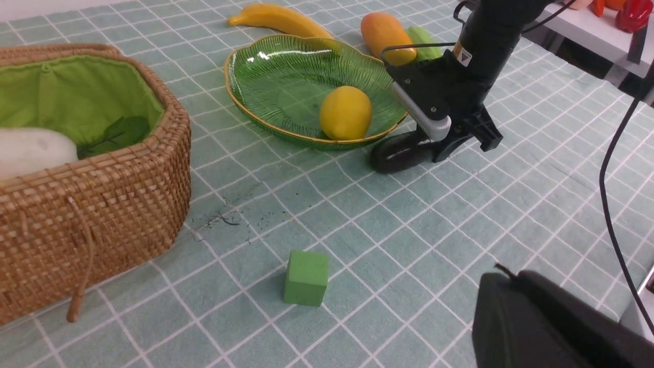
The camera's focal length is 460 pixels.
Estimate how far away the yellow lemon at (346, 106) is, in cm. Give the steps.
Real size ≈ 6.7 cm
Edges: (346, 86), (346, 139)
Size in the image = 139 - 86 = 53 px
Distance from the camera = focal length × real size / size in the image = 460 × 6.7 / 53 = 58.2 cm
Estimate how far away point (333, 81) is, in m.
0.686
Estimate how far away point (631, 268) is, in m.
0.546
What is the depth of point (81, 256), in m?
0.358
